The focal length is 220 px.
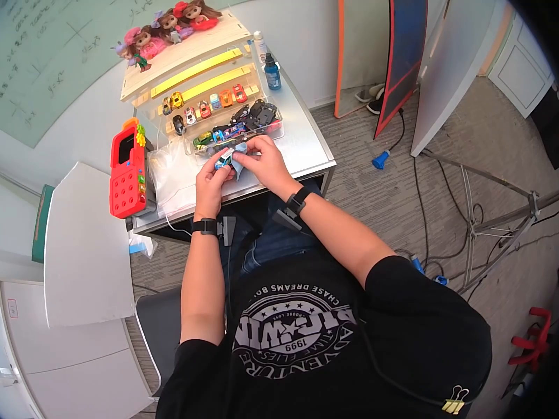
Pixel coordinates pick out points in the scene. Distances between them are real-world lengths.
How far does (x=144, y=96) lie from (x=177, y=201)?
14.00 inches

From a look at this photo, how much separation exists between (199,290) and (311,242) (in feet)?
0.956

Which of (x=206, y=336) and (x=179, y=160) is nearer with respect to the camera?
(x=206, y=336)

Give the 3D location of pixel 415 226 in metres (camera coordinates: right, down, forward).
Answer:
(0.865, 0.108, 1.152)

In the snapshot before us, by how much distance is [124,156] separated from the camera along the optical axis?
531 millimetres

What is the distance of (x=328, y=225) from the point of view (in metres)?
0.420

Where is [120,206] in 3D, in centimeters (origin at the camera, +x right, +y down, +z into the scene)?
(-40.3, -0.7, 44.0)

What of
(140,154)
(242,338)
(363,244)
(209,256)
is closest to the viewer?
(242,338)

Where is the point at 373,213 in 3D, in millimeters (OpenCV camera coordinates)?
(560, 25, 1189)

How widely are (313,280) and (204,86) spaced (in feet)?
1.909

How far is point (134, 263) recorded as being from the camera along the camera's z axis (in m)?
1.226

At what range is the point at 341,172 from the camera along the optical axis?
4.089ft

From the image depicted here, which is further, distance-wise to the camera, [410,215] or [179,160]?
[410,215]

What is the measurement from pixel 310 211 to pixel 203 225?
0.228m

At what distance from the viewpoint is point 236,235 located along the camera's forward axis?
0.609 meters

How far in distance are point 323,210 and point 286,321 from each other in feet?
0.729

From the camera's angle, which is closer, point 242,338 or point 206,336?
point 242,338

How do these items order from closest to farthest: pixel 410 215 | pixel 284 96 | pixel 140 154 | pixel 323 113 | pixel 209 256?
pixel 209 256 < pixel 140 154 < pixel 284 96 < pixel 410 215 < pixel 323 113

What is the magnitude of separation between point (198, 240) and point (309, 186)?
37.7cm

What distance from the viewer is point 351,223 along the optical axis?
0.398 metres

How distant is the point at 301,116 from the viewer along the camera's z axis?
1.847 ft

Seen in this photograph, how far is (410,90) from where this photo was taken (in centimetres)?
126.7

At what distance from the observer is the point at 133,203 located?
439 mm
